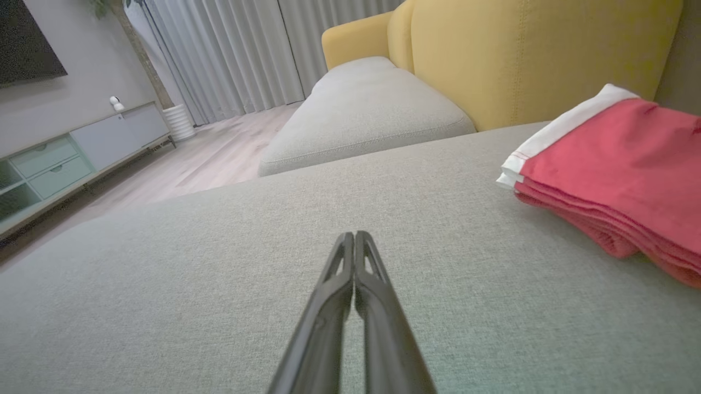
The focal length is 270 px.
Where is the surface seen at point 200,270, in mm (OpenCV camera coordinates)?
(-149, 51, 265)

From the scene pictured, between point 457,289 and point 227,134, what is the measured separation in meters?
3.170

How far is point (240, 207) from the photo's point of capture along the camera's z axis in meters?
0.364

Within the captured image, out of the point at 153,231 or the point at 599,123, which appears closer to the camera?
the point at 599,123

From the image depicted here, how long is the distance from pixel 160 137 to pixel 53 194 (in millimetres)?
1218

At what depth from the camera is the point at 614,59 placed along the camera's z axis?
45.6 centimetres

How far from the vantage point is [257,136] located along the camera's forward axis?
2460 millimetres

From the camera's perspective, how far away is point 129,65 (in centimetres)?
281.6

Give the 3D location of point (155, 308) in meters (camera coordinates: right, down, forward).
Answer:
(-0.176, 0.080, 0.239)

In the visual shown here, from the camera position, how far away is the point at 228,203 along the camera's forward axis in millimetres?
385

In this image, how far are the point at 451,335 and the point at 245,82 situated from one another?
4136 millimetres

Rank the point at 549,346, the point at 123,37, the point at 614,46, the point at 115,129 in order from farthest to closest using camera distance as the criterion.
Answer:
the point at 123,37 > the point at 115,129 > the point at 614,46 > the point at 549,346

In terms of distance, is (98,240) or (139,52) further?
(139,52)

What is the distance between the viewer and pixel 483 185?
28.1 centimetres

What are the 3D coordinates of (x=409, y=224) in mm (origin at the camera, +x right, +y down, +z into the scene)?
(54, 5, 253)

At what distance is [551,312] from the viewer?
0.164 meters

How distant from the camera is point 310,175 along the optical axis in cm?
41.2

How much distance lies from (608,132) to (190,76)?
4413 mm

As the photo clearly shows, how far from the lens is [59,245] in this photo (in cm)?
44.4

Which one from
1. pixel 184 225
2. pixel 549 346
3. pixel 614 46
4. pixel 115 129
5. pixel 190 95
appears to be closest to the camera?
pixel 549 346

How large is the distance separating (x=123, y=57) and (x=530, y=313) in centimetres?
402.5

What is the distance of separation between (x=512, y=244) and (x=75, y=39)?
12.146ft
